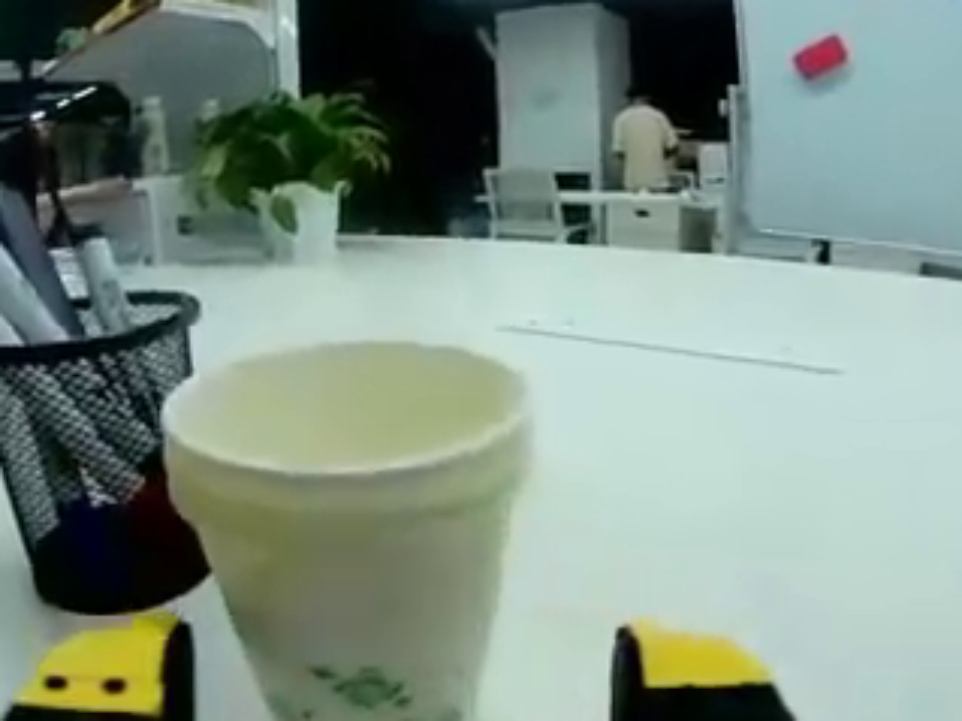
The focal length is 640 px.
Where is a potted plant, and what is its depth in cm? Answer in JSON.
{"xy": [284, 158], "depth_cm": 99.9}
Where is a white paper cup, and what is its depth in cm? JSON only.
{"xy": [345, 478], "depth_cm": 9.2}
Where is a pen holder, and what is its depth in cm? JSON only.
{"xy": [76, 402], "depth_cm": 17.3}
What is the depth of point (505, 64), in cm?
599.2
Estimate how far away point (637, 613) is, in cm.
18.1
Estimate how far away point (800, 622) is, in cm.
16.0
